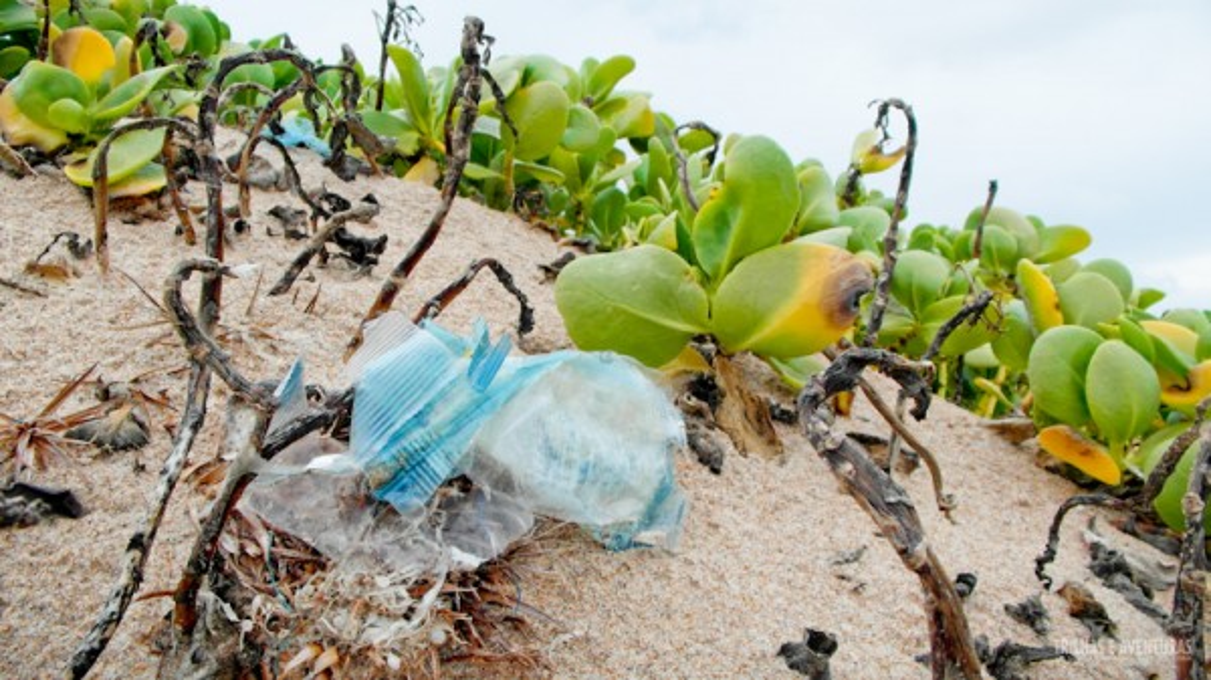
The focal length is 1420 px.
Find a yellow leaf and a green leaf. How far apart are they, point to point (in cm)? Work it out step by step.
Yellow leaf: at (1080, 452), depth ≈ 99.6 cm
Green leaf: at (790, 299), depth ≈ 83.4 cm
Difference in the image plane ≈ 24.7 cm
Depth difference = 99.6 - 83.4 = 16.2 cm
Straight-line distance = √(difference in the image plane² + depth difference²) = √(24.7² + 16.2²) = 29.5 cm
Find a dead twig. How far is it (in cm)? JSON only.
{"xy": [455, 170], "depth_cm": 77.7}
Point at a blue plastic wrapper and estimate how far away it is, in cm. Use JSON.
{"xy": [519, 430], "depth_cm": 66.9}
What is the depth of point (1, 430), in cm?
69.9
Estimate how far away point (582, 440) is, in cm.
67.8
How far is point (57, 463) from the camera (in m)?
0.692
